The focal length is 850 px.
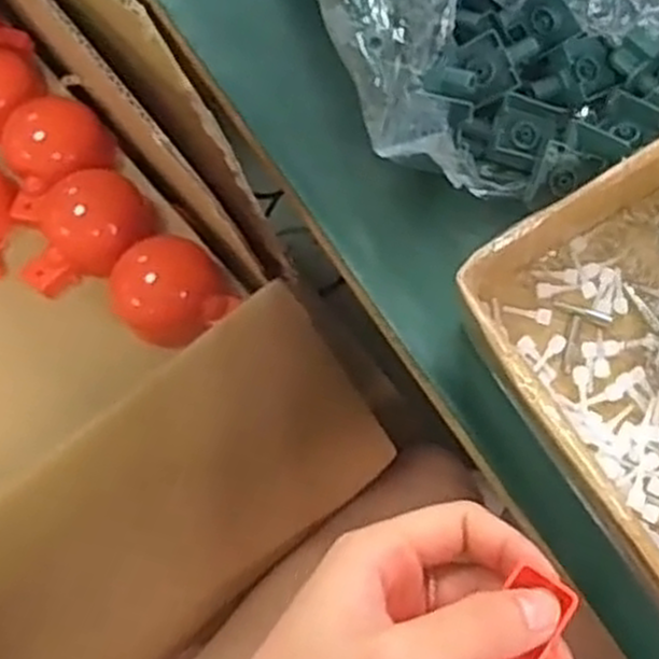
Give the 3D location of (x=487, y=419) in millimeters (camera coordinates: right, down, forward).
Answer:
(65, 36, 340)

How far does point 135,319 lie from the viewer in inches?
20.96

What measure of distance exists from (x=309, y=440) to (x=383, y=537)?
0.252 meters

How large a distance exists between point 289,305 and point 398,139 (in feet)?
0.551

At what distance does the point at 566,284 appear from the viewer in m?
0.342

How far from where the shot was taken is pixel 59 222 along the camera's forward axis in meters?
0.558

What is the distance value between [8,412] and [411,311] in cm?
34.7

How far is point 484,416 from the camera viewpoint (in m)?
0.340

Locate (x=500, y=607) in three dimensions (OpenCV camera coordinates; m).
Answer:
(0.051, 0.081, 0.246)

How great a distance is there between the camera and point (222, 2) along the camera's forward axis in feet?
1.463

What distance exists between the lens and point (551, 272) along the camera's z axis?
1.128 ft

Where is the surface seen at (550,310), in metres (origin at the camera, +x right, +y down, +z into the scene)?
(0.092, -0.008, 0.340)

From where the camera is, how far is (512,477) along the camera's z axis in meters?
0.333

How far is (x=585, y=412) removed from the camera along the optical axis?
0.319 m

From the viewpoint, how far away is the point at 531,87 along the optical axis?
37.8 centimetres

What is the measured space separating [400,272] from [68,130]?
0.300 metres
